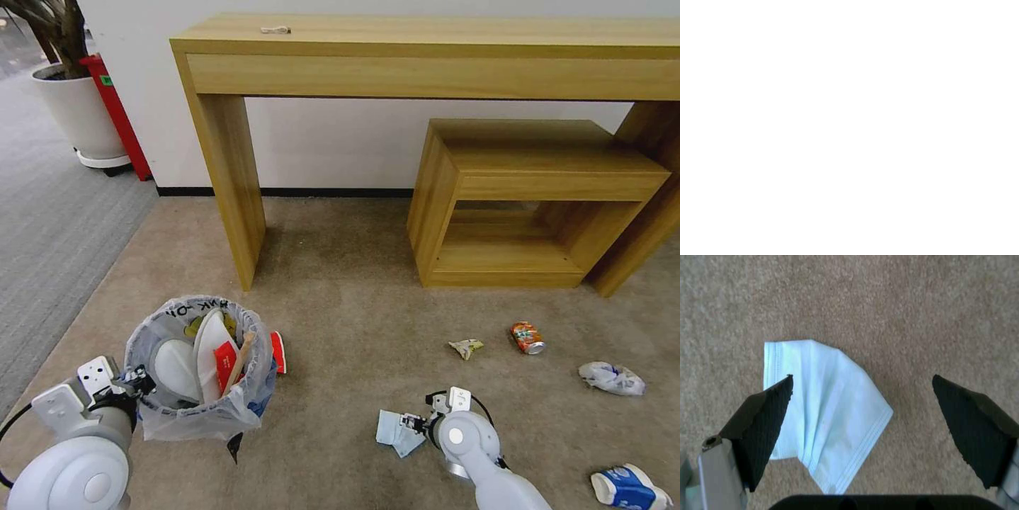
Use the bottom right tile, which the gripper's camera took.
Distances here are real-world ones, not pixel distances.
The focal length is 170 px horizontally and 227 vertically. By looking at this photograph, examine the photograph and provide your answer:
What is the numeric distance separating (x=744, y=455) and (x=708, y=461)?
0.041 ft

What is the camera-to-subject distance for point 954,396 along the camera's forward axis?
0.331 feet

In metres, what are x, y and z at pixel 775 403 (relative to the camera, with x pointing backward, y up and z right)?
(-0.103, -0.010, -0.045)

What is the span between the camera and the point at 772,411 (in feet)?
0.33

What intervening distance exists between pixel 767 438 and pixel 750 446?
0.047ft

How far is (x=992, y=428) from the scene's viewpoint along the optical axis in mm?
76

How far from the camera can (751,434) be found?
8.0 centimetres

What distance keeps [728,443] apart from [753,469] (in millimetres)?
16

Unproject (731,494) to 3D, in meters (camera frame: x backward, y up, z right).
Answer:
(-0.060, -0.030, -0.042)

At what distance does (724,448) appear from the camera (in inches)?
2.80

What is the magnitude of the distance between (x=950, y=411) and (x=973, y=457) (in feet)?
0.08

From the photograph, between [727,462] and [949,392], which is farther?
[949,392]

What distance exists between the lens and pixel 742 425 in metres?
0.08

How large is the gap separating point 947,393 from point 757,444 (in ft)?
0.37

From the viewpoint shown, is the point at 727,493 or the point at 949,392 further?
the point at 949,392

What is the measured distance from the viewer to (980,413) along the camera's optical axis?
8.2cm

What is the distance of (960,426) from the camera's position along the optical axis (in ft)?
0.32

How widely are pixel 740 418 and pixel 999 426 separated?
11.9cm

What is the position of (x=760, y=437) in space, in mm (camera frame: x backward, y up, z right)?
(-88, -21, -46)

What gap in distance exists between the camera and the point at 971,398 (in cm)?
9.0
